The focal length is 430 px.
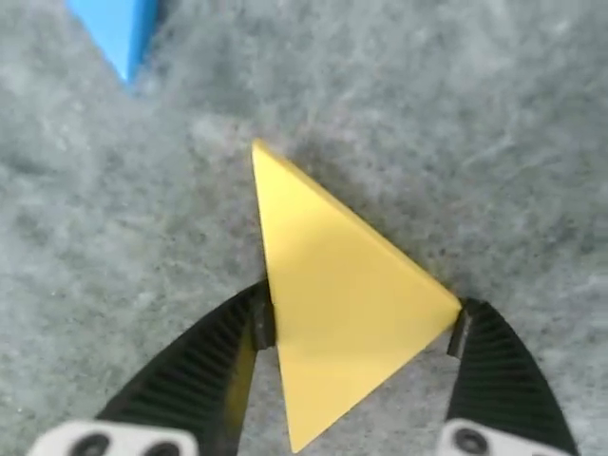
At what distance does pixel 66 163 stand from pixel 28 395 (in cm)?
8.6

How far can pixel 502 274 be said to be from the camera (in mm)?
114

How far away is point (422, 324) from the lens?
11.3 centimetres

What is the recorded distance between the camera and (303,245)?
0.348ft

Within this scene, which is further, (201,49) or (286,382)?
(286,382)

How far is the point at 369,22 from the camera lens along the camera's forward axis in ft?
0.288

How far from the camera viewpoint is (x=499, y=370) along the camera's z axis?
0.091 m

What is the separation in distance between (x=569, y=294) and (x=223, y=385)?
93 mm

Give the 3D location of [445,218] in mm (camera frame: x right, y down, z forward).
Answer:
(33, -3, 107)

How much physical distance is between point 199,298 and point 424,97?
0.079m

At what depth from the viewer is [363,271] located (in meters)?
0.108

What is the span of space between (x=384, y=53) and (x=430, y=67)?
0.010 meters

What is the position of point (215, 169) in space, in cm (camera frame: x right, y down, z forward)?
(-2.4, -1.4, 10.4)

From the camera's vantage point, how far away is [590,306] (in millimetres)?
117

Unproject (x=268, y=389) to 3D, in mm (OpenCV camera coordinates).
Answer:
(-14, 50, 135)

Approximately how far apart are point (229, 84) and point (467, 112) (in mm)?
53

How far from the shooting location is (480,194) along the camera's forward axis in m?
0.104

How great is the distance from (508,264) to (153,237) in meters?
0.093

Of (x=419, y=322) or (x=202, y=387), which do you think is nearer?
(x=202, y=387)

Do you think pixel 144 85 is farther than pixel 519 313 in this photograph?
No

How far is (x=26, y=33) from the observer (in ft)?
0.304
